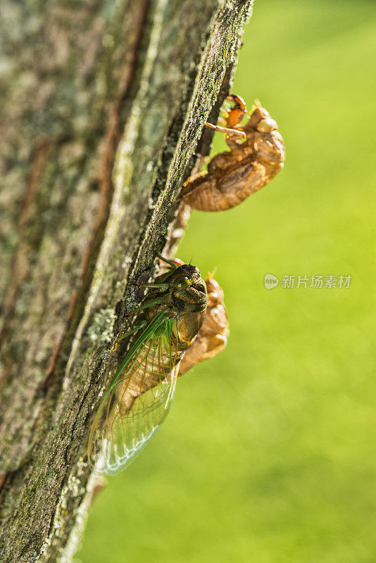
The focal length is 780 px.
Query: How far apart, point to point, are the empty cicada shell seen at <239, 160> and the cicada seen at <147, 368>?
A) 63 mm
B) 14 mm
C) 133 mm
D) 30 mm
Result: A)
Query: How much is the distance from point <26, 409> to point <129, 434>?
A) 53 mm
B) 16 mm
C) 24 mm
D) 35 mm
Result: A)
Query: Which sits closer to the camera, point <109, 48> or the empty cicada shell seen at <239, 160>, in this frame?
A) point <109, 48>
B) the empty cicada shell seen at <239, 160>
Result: A)
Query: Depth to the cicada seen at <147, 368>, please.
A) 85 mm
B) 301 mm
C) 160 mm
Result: C)
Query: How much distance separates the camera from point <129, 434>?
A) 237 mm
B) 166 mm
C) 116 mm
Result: B)
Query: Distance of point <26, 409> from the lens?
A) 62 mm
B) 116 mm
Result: B)
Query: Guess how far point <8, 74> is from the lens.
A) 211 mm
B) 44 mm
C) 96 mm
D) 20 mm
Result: C)
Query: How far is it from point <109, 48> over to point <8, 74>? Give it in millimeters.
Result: 14 mm
